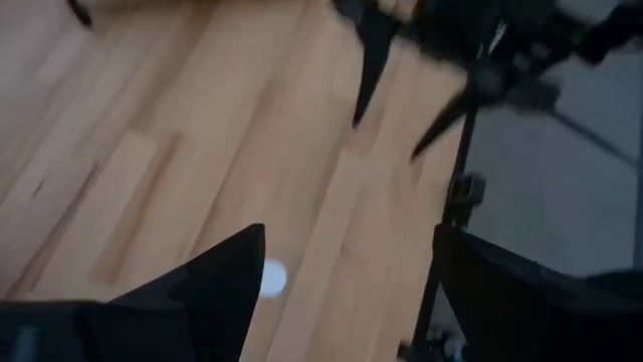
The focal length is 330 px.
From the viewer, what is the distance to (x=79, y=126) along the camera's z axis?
397 mm

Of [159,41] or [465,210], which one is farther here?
[465,210]

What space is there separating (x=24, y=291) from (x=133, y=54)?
309 millimetres

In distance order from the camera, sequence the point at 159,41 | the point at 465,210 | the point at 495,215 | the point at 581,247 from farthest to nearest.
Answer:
the point at 581,247 → the point at 495,215 → the point at 465,210 → the point at 159,41

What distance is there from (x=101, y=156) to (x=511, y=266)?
0.456m

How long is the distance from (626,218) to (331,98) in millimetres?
2301

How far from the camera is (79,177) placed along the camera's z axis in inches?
15.22

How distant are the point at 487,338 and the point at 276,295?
15.05 inches

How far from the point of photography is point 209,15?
1.558ft

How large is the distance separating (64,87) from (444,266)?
1.606 feet

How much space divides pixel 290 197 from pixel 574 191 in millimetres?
2015

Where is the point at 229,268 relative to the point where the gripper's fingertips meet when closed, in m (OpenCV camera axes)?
(-0.032, 0.000, -0.035)

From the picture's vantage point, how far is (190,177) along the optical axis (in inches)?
16.72

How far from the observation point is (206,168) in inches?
17.06

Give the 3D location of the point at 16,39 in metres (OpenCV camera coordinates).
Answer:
(-0.374, -0.176, 0.394)

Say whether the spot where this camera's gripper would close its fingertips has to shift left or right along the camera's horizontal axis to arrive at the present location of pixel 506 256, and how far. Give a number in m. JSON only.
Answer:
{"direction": "right", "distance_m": 0.035}

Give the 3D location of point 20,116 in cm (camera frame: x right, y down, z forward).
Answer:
(-35.7, -8.0, 38.0)

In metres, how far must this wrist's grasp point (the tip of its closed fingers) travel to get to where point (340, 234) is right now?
0.367

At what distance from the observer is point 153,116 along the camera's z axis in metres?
0.425

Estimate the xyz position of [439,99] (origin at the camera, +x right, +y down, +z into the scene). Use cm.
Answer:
(20.6, -15.2, 57.7)

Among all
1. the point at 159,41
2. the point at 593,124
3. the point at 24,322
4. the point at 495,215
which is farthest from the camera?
the point at 593,124

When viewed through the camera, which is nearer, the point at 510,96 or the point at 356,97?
the point at 510,96

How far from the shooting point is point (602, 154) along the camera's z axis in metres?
1.969

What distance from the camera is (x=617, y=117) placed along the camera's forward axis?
208.4 cm

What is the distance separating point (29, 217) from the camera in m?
0.364

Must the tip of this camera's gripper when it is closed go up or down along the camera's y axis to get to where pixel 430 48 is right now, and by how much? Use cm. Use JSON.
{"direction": "up", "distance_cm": 12.4}

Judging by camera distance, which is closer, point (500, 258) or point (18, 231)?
point (500, 258)
